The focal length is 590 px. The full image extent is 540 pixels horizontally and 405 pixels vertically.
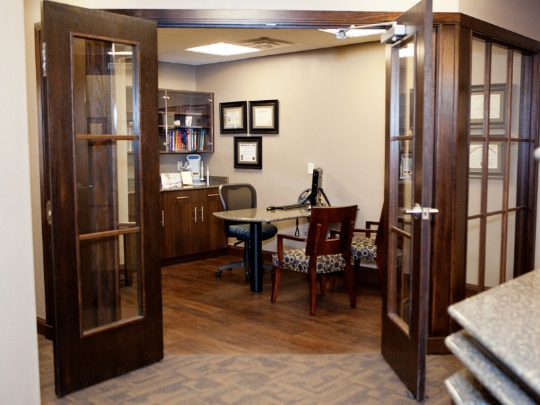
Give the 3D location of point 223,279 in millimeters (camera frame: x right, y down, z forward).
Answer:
(-459, 761, 5821)

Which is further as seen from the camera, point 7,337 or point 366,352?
point 366,352

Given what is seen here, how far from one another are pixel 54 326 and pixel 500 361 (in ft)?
7.37

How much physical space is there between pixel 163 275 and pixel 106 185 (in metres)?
2.77

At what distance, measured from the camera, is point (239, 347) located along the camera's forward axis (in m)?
3.82

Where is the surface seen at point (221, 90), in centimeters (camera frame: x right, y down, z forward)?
(-59, -136, 710)

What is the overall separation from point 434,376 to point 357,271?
2.20 metres

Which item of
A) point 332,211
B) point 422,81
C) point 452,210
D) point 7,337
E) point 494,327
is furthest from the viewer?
point 332,211

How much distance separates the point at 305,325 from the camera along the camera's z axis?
428cm

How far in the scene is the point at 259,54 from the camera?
6.48 m

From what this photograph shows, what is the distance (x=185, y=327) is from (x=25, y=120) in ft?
7.79

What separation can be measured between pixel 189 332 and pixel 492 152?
7.88 feet

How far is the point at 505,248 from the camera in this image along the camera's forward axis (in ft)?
13.2

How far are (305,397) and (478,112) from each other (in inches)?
80.6

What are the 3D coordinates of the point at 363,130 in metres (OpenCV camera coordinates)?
(0.92, -0.70, 5.71)

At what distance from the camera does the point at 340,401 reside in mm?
2977

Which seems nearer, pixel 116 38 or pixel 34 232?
pixel 116 38

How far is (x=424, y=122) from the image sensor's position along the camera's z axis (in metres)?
2.81

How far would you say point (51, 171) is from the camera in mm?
2948

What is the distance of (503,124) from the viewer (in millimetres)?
3841

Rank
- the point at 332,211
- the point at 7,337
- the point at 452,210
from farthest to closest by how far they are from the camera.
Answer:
the point at 332,211 > the point at 452,210 > the point at 7,337

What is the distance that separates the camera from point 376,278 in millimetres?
5656

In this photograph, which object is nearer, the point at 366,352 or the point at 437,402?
the point at 437,402
